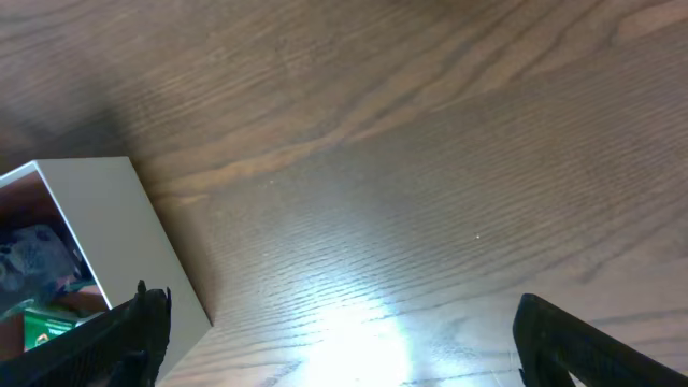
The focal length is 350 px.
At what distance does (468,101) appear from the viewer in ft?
0.946

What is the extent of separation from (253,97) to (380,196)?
0.144 metres

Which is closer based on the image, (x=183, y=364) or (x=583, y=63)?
(x=583, y=63)

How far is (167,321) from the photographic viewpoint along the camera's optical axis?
95mm

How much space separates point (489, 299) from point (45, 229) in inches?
16.52

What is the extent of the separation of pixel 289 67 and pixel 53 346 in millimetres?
278

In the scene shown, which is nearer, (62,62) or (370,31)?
(370,31)

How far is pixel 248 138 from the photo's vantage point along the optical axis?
1.041ft

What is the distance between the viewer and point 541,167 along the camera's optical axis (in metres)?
0.287

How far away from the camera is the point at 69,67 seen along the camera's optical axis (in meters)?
0.333

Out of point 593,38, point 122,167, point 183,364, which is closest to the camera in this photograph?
point 593,38

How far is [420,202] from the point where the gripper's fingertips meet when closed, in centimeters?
22.2

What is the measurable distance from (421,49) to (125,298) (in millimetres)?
307

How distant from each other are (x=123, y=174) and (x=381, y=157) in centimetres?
23.7

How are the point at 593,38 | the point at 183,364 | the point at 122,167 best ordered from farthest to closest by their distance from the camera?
the point at 183,364, the point at 122,167, the point at 593,38

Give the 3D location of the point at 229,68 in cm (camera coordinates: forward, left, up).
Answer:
(31.2, 10.0, 11.1)

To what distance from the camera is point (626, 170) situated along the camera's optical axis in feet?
0.913

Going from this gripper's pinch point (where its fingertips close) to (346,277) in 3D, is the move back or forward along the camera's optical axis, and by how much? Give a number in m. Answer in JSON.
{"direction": "forward", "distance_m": 0.226}

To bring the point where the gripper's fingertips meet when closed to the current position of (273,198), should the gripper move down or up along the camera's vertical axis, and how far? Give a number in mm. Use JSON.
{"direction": "up", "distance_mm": 29}

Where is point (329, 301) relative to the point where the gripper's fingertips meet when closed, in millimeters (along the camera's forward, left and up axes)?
(231, 10, -68)

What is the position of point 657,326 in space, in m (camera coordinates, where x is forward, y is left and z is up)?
(0.290, -0.265, -0.112)

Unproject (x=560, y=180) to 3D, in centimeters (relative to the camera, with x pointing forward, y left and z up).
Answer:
(28.6, -18.1, 1.0)

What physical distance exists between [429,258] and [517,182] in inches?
3.87

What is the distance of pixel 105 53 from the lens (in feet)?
1.070

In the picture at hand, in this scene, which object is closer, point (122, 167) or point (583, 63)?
point (583, 63)

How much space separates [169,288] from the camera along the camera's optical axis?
0.312 m

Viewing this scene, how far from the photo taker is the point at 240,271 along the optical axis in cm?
33.5
